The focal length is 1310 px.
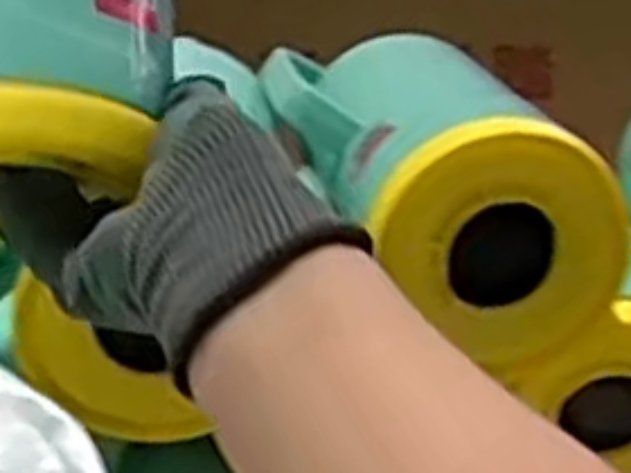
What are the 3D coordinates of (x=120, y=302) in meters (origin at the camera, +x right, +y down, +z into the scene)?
(-0.066, 0.022, 0.442)

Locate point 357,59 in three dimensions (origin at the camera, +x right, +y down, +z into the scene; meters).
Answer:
(0.026, -0.111, 0.818)

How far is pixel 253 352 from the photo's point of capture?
0.38m

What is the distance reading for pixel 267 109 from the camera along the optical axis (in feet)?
2.53

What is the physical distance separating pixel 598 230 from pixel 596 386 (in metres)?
0.12

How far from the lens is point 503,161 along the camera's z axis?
0.64 meters

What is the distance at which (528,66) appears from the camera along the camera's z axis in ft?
4.06

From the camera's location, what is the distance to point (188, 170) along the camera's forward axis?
1.372ft

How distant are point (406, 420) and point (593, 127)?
1.22 metres

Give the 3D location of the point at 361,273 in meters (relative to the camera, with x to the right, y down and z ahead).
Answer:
(0.014, 0.011, 0.392)

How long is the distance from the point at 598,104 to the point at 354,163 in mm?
860

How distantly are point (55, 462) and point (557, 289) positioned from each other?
34.3cm

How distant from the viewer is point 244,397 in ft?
1.23

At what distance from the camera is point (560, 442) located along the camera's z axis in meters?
0.36

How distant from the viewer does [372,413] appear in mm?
363

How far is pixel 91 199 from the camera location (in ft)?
1.71
